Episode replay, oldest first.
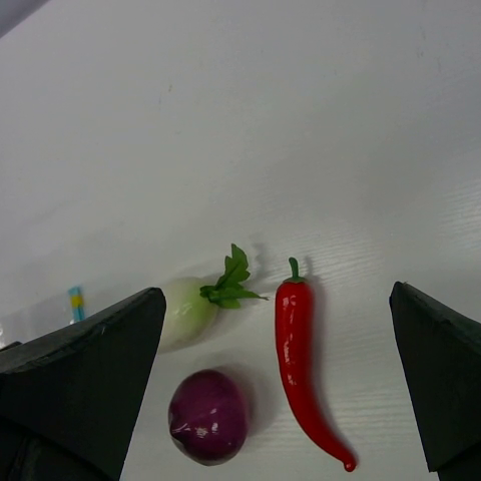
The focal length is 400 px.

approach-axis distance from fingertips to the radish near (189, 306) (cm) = 9.4
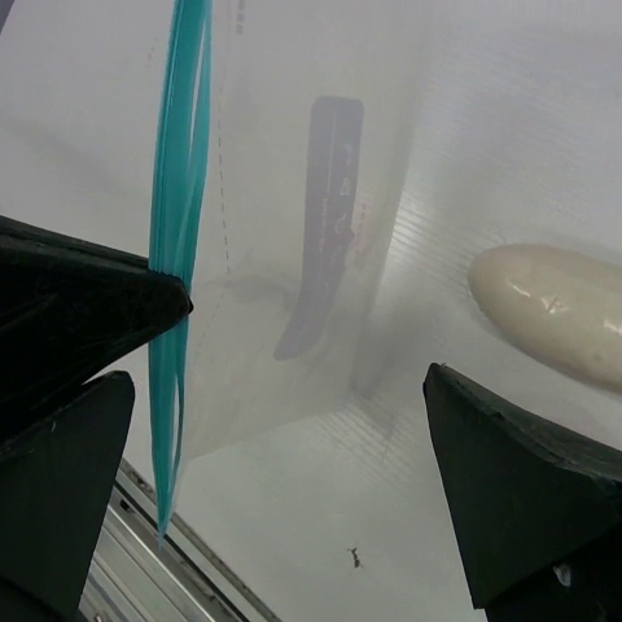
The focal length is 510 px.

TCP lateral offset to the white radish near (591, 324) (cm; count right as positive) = +14.0
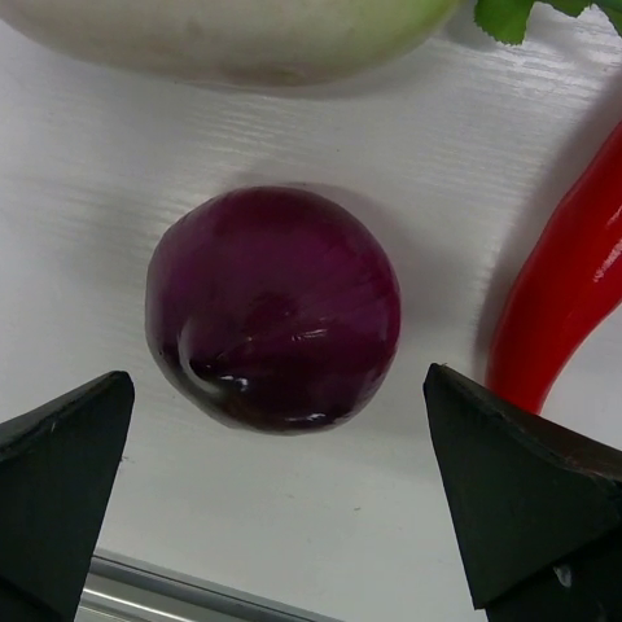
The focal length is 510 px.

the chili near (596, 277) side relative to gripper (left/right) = right
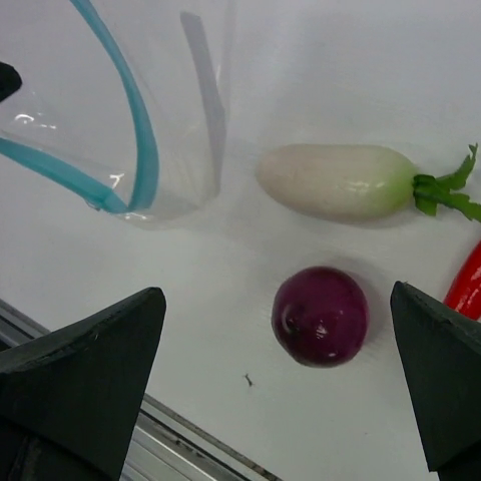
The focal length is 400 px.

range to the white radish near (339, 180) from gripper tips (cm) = 15.1
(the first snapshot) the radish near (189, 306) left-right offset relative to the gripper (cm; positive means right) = -8.0
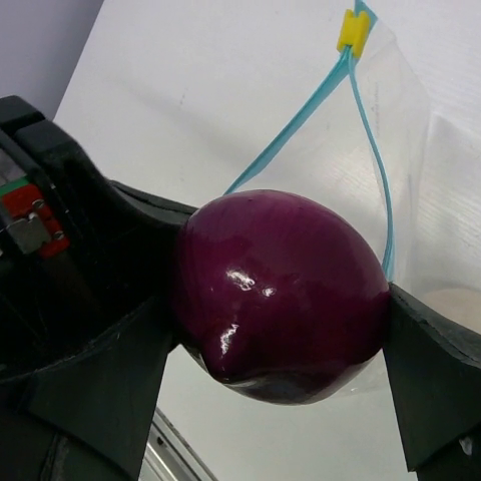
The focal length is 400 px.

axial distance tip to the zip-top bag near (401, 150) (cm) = 17.7
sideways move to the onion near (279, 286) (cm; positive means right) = +0.2
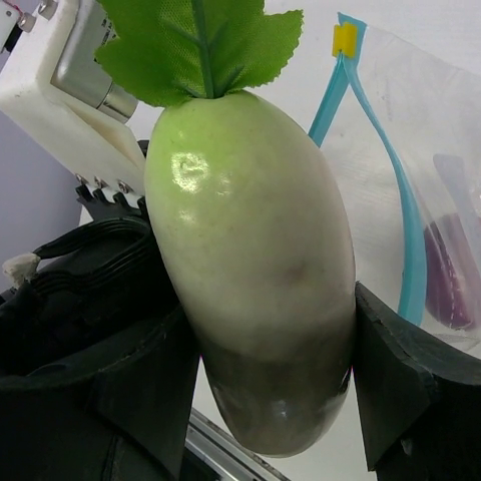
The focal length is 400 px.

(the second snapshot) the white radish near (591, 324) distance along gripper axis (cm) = 6.3
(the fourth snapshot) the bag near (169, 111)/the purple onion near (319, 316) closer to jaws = purple onion
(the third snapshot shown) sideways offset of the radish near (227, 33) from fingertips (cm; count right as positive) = -0.9
